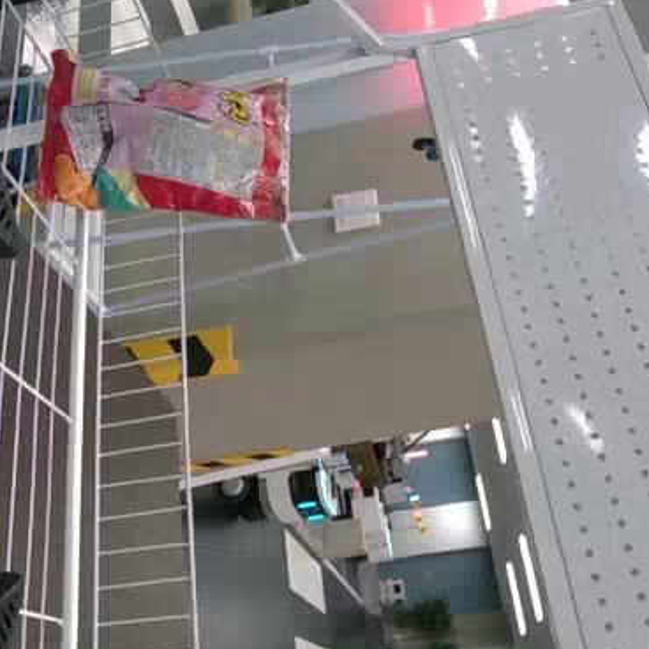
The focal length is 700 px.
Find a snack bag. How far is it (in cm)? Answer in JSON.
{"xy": [171, 143], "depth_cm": 59.1}
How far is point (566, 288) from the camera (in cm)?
54.1
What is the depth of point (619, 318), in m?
0.524
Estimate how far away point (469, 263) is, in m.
0.566
